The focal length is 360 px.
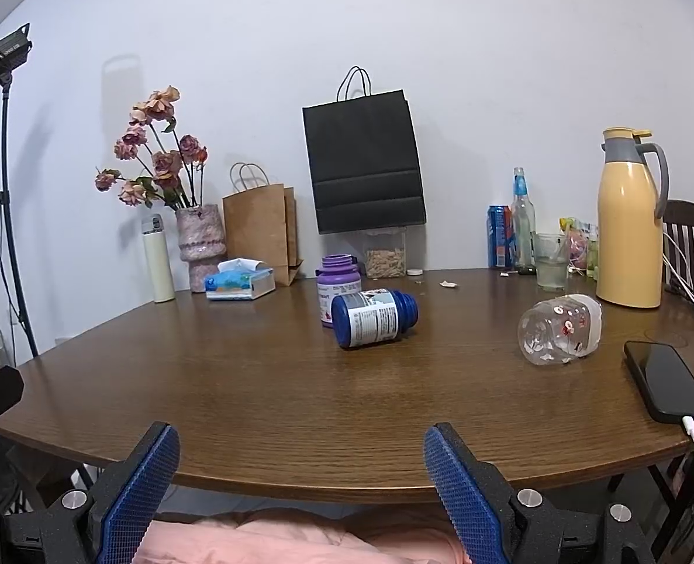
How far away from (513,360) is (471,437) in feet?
0.501

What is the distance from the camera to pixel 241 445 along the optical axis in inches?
9.54

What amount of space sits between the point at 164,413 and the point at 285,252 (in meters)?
0.631

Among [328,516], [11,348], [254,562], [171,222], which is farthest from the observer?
[11,348]

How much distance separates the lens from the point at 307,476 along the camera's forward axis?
0.671 feet

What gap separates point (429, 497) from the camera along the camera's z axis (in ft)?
0.606

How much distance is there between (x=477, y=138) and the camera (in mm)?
869

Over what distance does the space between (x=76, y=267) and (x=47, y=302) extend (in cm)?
29.4

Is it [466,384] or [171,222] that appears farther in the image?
[171,222]

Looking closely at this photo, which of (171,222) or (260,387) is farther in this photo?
(171,222)

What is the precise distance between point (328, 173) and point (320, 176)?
2.2 cm

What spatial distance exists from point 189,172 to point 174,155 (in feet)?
0.223

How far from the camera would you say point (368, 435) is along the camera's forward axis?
248mm

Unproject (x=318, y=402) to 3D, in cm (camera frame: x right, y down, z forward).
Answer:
(-2.4, 10.6, 30.4)

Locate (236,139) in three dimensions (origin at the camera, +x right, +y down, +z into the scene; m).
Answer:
(-0.303, -0.417, 0.941)

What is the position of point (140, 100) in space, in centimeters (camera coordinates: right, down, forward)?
(-65.5, -63.3, 94.0)

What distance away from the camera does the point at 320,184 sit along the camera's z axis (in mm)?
833

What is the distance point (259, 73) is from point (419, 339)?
0.877m

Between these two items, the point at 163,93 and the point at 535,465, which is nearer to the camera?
the point at 535,465

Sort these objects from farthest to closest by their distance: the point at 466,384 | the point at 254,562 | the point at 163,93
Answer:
the point at 163,93 > the point at 466,384 > the point at 254,562

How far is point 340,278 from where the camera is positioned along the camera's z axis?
0.494m

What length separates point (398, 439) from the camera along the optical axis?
240mm

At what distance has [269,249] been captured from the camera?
2.963 ft
